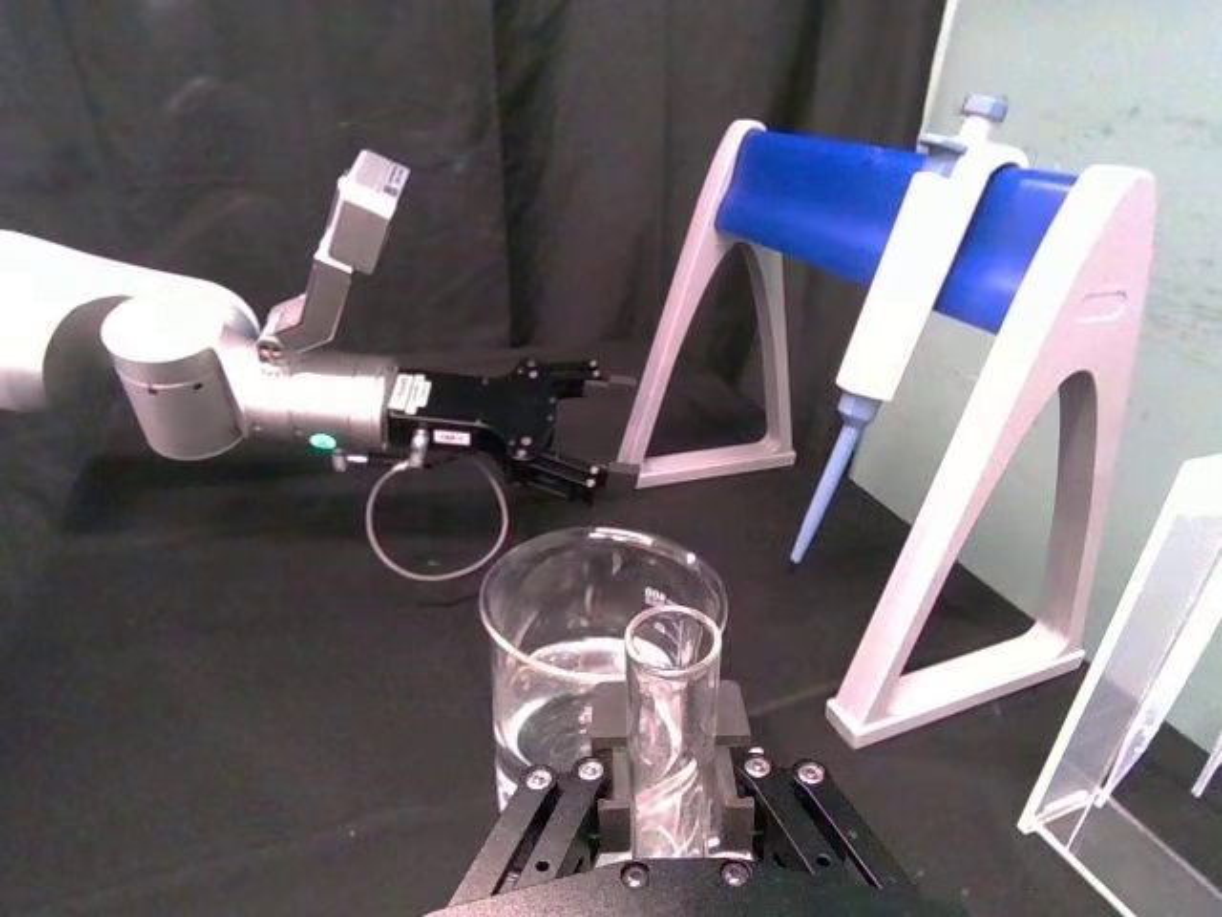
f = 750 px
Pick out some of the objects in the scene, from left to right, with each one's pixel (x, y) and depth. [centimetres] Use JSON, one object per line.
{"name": "clear glass beaker", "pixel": [556, 610], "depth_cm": 33.1}
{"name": "blue and white pipette", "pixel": [942, 199], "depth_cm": 33.0}
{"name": "blue and white pipette stand", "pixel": [1054, 266], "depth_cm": 29.7}

